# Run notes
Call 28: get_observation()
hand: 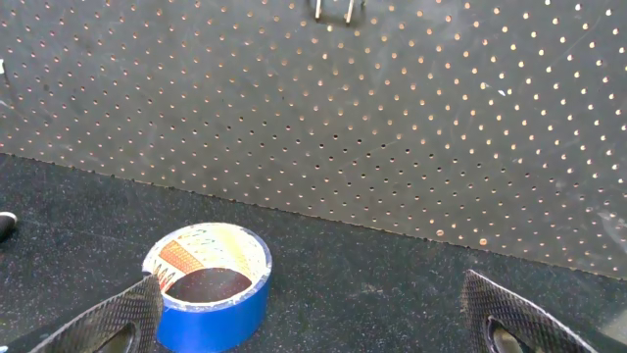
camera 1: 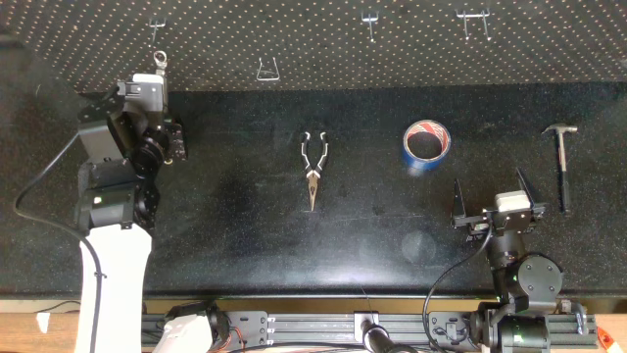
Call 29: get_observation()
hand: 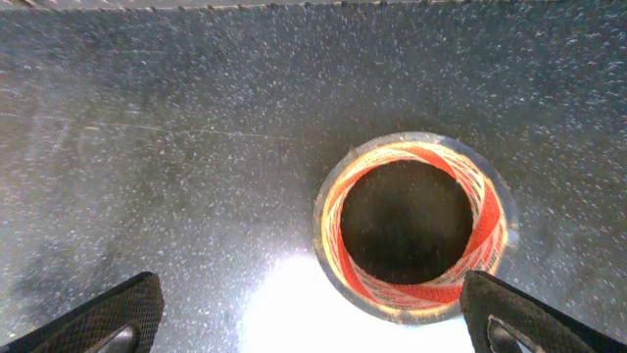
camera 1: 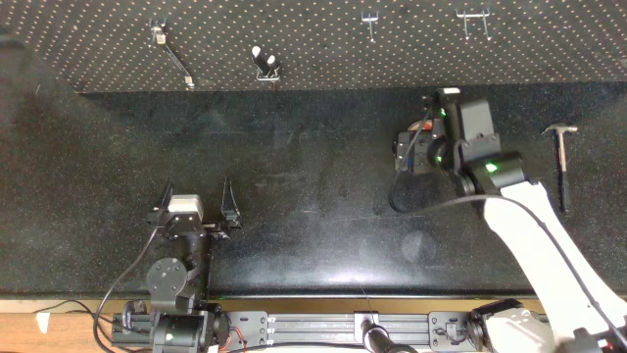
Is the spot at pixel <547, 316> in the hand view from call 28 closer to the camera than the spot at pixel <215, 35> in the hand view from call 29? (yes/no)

yes

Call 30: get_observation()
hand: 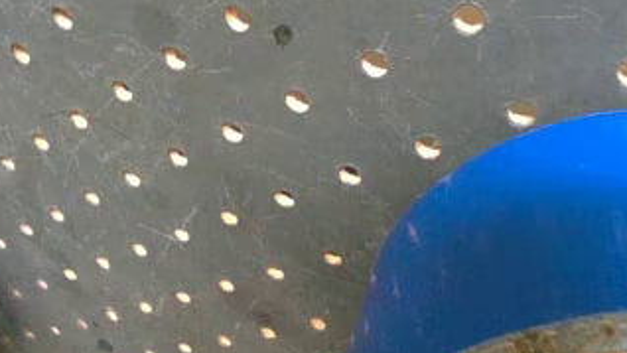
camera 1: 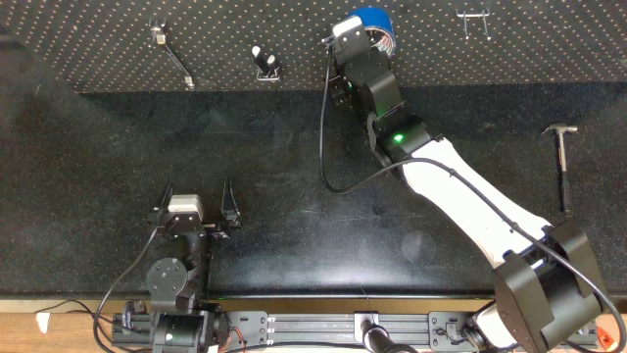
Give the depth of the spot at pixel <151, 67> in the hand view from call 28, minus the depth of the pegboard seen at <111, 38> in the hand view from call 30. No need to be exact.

20 centimetres

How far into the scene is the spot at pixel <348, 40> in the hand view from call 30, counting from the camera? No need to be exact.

11 centimetres

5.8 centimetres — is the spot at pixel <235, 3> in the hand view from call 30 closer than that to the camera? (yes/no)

no

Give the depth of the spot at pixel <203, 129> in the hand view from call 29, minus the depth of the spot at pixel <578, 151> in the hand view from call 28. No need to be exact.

-8 centimetres

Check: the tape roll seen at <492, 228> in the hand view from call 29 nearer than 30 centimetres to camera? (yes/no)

yes

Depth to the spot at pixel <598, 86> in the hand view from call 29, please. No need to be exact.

18 centimetres

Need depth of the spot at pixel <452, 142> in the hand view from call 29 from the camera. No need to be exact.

15 centimetres

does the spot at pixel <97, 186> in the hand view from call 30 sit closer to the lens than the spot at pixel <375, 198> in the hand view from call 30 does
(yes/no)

no

